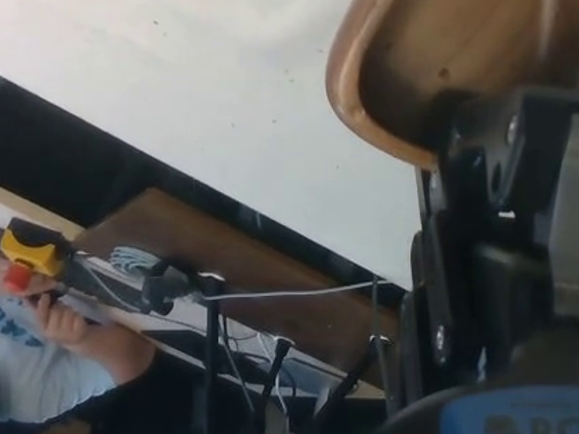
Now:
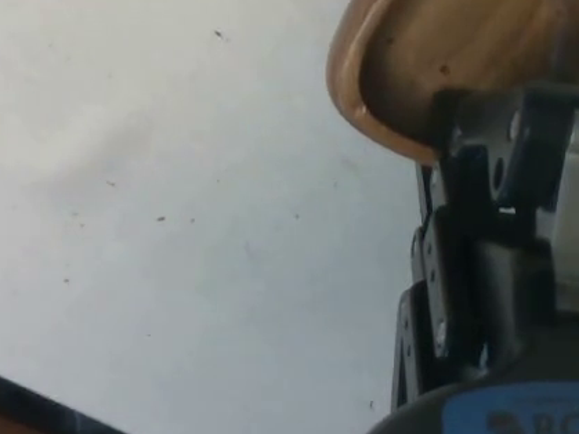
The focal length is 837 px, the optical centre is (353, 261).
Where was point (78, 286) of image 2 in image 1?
[283, 126]
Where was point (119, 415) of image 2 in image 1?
[307, 226]
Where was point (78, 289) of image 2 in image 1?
[283, 128]
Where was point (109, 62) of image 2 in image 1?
out of view
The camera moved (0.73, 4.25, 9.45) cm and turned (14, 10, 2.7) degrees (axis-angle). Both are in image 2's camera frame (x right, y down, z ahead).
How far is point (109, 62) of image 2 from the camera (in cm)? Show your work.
Match in image 1: out of view, so can't triangulate
Depth ≈ 37.0 cm
